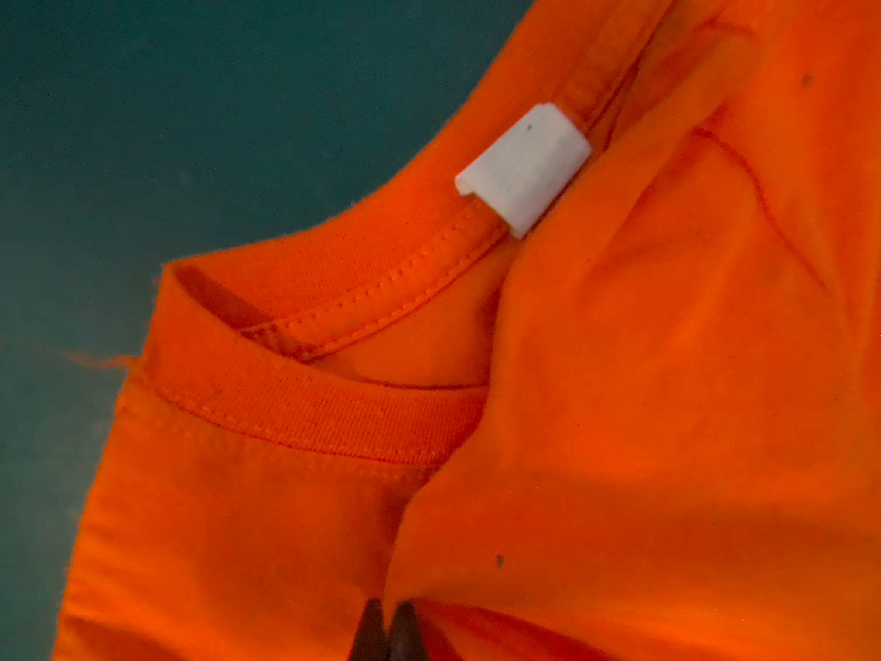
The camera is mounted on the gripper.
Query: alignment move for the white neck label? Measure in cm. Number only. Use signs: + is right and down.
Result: 3.5, -8.4
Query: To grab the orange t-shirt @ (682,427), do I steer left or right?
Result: right
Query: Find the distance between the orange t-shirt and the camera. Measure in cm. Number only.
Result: 10.5
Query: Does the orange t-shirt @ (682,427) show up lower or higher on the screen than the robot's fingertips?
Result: higher
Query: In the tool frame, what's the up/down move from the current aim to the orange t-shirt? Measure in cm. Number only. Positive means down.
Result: -2.6
